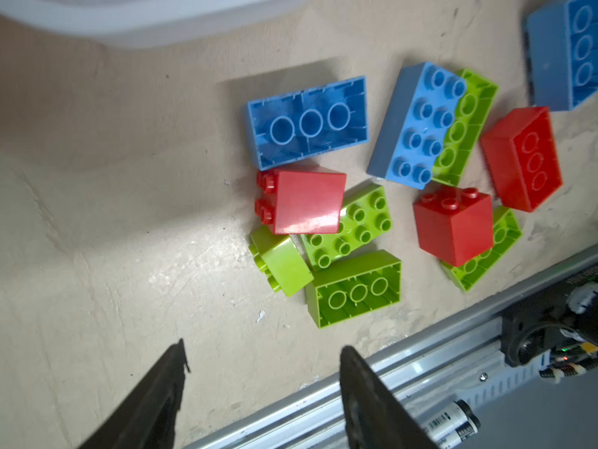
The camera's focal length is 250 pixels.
Query: quick check: the short red brick at <302, 200> or the spot at <248, 338> closer to cam?
Result: the short red brick at <302, 200>
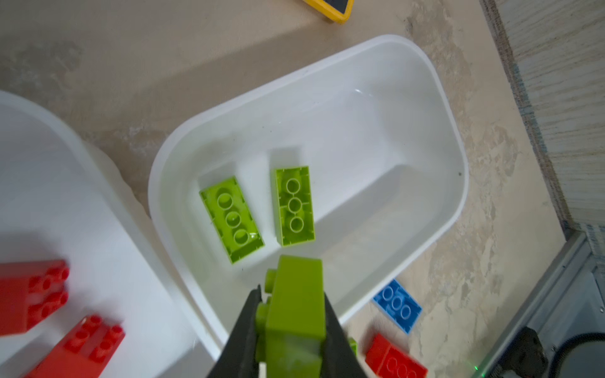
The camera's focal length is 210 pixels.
Query: quick check: the lime green lego at <296, 327> or the spot at <408, 307> closer to cam?
Result: the lime green lego at <296, 327>
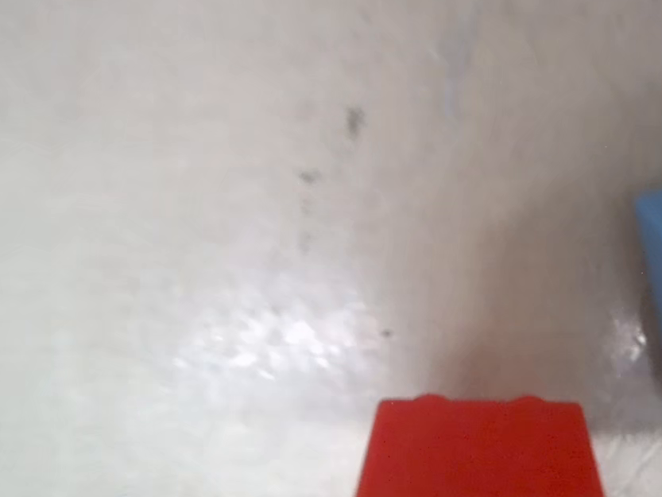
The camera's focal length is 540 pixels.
Query: quick check: the spot at <524, 481> or the spot at <477, 355> closer to cam?
Result: the spot at <524, 481>
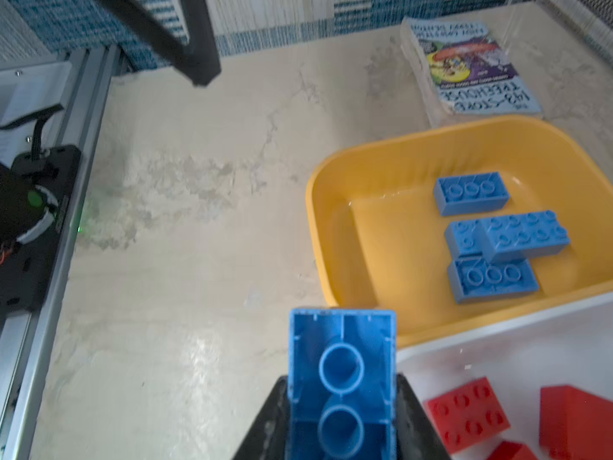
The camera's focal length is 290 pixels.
Query: quick check: the blue brick at <341, 335> or the spot at <404, 309> closer to cam?
Result: the blue brick at <341, 335>
